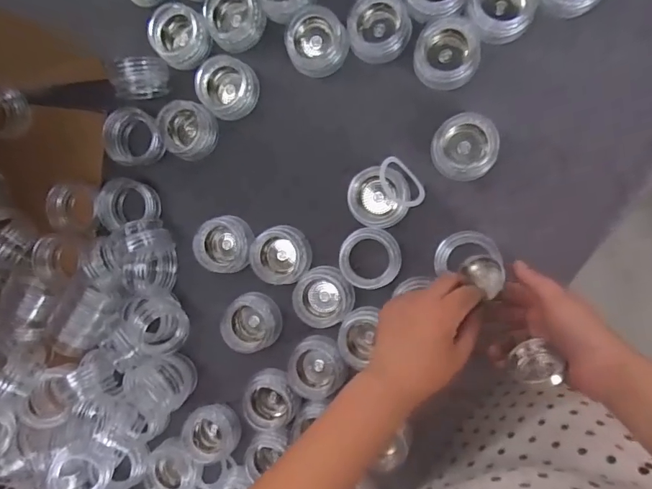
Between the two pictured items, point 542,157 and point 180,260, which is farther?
point 180,260

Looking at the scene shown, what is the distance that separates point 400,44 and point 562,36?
154mm

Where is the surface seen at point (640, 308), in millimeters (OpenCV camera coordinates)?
(768, 155, 1103)

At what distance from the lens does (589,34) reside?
0.433 m

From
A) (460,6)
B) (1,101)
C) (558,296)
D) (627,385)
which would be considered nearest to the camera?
(627,385)

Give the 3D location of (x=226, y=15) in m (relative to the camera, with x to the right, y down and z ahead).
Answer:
(-0.110, -0.252, 0.498)

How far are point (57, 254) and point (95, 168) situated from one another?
11.7cm

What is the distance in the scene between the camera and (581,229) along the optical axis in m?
0.442

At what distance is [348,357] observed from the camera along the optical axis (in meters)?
0.475

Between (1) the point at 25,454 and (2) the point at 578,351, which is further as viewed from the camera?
(1) the point at 25,454

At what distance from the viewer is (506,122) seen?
0.464 metres

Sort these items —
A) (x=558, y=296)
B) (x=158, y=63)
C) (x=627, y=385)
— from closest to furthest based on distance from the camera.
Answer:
(x=627, y=385)
(x=558, y=296)
(x=158, y=63)

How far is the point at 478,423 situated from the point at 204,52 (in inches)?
21.38

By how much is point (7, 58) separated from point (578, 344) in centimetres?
65.8

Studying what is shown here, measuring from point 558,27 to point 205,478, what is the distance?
24.75 inches

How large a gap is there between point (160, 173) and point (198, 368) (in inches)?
9.36

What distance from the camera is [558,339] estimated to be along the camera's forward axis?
35.2 cm

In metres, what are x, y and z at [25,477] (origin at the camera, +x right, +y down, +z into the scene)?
(-0.374, 0.290, 0.562)

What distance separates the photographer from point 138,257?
490 mm

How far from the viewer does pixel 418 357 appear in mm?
352

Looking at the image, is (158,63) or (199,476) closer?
(158,63)

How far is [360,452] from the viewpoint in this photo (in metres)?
0.337

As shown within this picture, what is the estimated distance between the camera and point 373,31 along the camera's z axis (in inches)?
18.43
